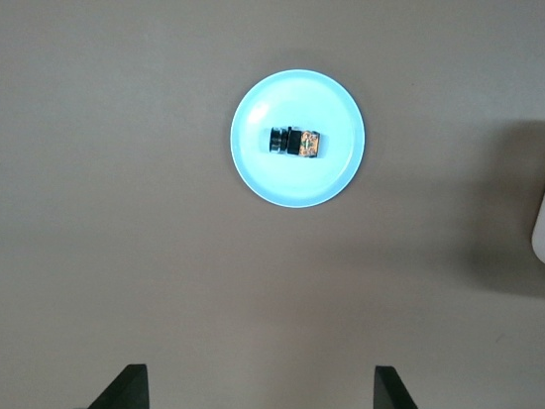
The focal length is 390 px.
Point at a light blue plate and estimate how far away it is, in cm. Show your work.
Pixel: (303, 99)
Endpoints: (297, 70), (297, 207)
Apparent size = 207 - 70 = 137 px
Real size ≈ 18.6 cm
Distance from the camera = focal length * real size / apparent size = 390 * 18.6 / 137 = 52.9 cm
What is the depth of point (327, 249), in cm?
59.2
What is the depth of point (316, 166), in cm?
55.2
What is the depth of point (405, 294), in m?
0.607
